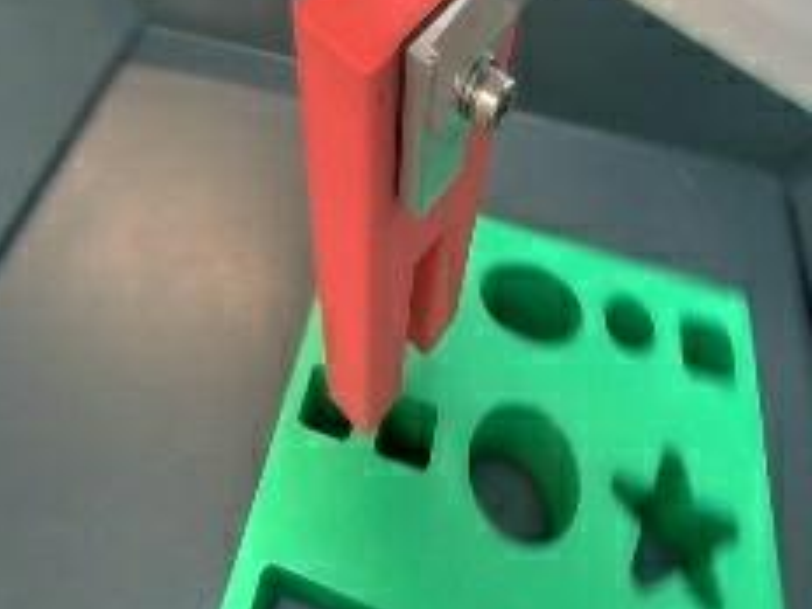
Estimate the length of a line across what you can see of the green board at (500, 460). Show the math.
Physical size ≈ 24.0 cm
Edge pixels: (267, 460), (764, 460)
Apparent size = 764 - 267 = 497 px
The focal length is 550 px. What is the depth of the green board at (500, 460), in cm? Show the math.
Distance = focal length * physical size / apparent size = 550 * 24.0 / 497 = 26.6 cm
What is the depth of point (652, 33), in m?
0.381
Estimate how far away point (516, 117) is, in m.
0.440
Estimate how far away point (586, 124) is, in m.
0.431
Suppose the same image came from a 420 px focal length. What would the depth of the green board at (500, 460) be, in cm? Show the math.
Distance = focal length * physical size / apparent size = 420 * 24.0 / 497 = 20.3 cm
